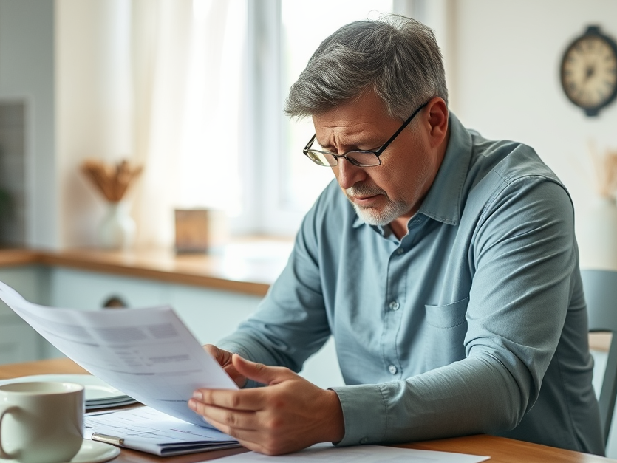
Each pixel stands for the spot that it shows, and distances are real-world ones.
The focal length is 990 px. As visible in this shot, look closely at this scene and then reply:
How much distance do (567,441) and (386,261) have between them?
0.42m

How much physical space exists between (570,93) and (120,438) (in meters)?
1.95

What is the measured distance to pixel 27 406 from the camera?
1055mm

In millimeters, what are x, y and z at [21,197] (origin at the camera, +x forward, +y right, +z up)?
(3565, -1037, 123)

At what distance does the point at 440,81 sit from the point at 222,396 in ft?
2.42

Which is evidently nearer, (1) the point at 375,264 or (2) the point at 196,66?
(1) the point at 375,264

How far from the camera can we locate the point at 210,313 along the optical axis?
2811mm

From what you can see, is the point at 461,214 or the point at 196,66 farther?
the point at 196,66

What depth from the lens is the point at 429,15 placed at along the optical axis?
306 centimetres

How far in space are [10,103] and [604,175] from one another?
7.14ft

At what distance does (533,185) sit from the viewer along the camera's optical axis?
60.5 inches

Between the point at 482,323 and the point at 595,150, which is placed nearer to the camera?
the point at 482,323

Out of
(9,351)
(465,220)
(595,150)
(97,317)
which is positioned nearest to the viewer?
(97,317)

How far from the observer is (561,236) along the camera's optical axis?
58.8 inches

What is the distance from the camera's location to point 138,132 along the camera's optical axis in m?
3.43

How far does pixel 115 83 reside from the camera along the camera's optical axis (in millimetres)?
3476

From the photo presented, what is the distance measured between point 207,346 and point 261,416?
1.28ft

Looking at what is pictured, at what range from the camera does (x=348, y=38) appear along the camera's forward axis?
1.60 metres

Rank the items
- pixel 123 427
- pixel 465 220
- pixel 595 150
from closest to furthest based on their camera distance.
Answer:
pixel 123 427
pixel 465 220
pixel 595 150

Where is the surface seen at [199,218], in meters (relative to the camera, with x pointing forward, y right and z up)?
(3.26, -0.36, 0.04)

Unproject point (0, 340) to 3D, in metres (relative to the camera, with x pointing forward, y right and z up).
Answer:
(3.25, -1.02, -0.36)

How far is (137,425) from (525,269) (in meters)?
0.58

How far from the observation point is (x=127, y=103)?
11.5 ft
